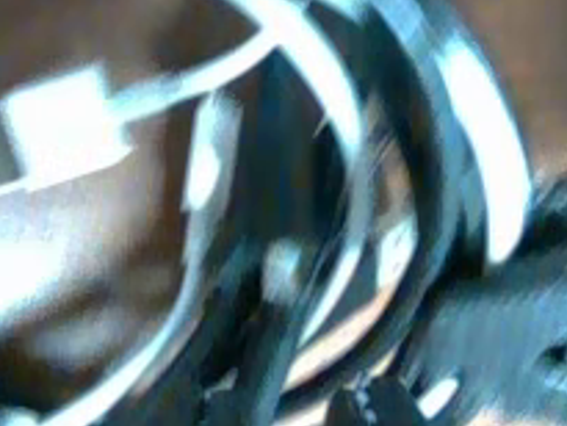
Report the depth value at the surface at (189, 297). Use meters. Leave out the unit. 0.148
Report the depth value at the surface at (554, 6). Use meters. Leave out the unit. 0.179
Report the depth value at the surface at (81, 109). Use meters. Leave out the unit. 0.140
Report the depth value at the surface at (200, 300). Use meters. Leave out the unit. 0.146
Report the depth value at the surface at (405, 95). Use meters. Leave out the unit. 0.109
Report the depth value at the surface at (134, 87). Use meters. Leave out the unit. 0.143
